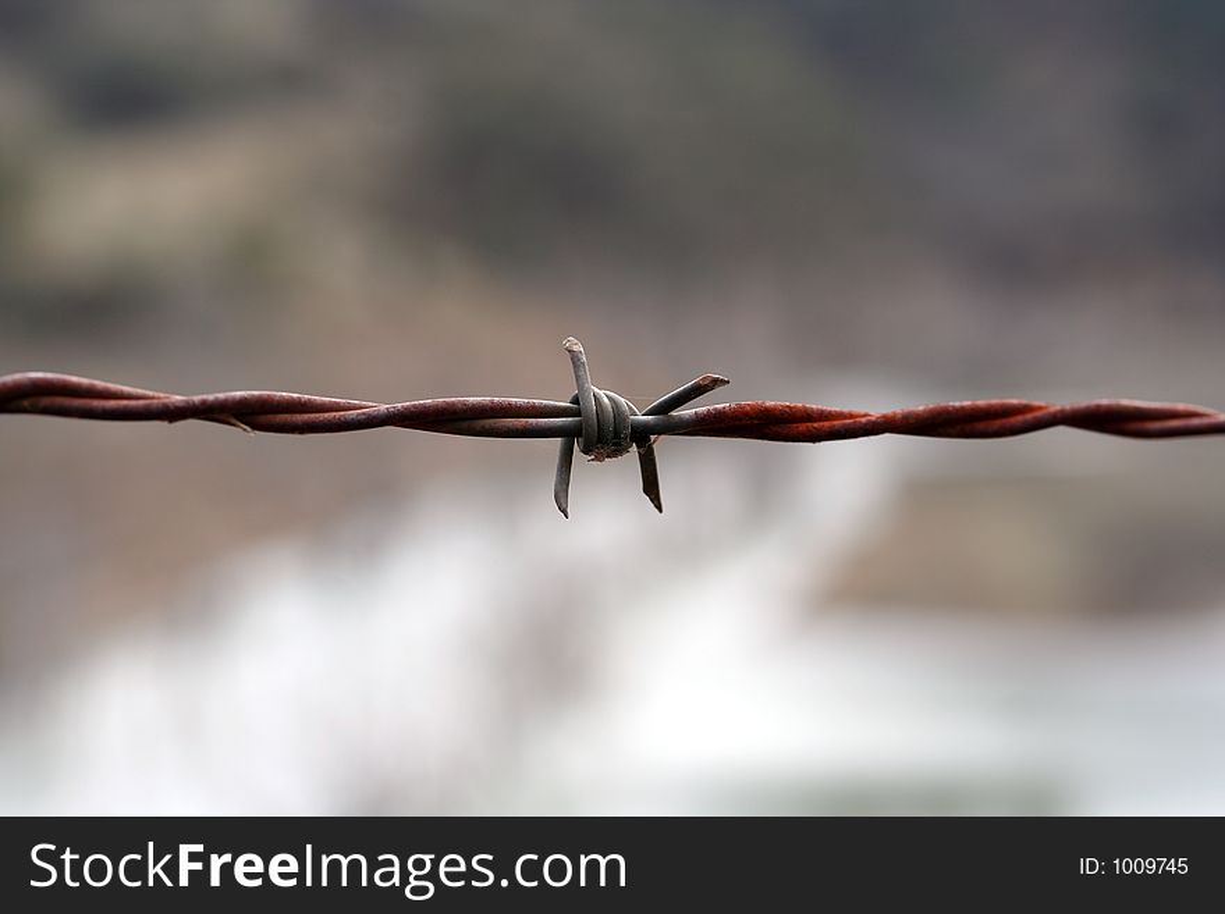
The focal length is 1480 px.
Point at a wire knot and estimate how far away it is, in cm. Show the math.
Location: (615, 427)
Opposite edges: (553, 482), (716, 374)
Size in pixels = √((716 − 553)² + (482 − 374)²) = 196 px
True size ≈ 3.0 cm
Distance from the camera = focal length × true size / size in pixels = 1480 × 3.0 / 196 = 22.7 cm
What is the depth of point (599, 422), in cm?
22.6
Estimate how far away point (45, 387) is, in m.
0.215
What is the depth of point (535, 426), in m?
0.227
